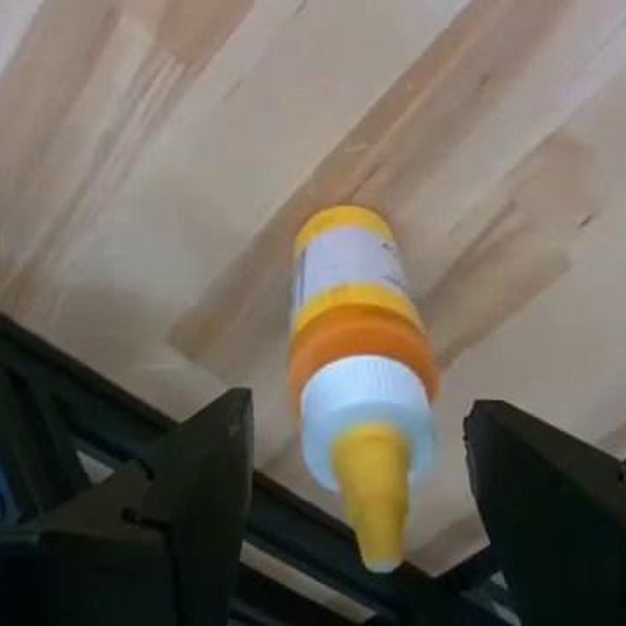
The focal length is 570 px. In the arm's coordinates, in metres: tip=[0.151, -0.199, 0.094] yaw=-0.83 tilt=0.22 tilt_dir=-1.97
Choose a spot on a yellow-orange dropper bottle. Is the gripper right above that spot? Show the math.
Yellow-orange dropper bottle: at (362, 374)
Where the gripper would land: (366, 416)
Gap right in the image: about 0.000 m
Gap up in the image: about 0.006 m
Image right, in the arm's axes = (cos(yaw), sin(yaw)) = (cos(-0.83), sin(-0.83)) = (0.675, -0.738)
Image up, in the arm's axes = (-sin(yaw), cos(yaw)) = (0.738, 0.675)
Move = gap right * image right + gap up * image up = 0.000 * (0.675, -0.738) + 0.006 * (0.738, 0.675) = (0.004, 0.004) m
Target = tip + move = (0.151, -0.199) + (0.004, 0.004) = (0.155, -0.195) m
Length of the move = sqrt(0.004^2 + 0.004^2) = 0.006 m
Lined up (within 0.02 m)? 0.006 < 0.02, so yes
